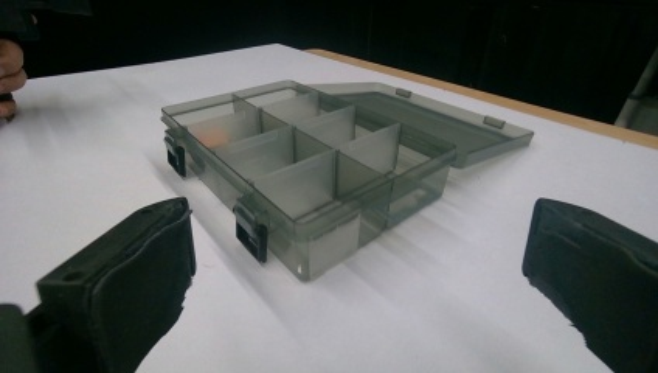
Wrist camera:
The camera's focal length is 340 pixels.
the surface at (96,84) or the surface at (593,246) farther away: surface at (96,84)
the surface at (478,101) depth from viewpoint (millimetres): 428
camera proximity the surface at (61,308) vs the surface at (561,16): surface at (61,308)
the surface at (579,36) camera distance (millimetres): 1088
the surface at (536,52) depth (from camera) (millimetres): 1203
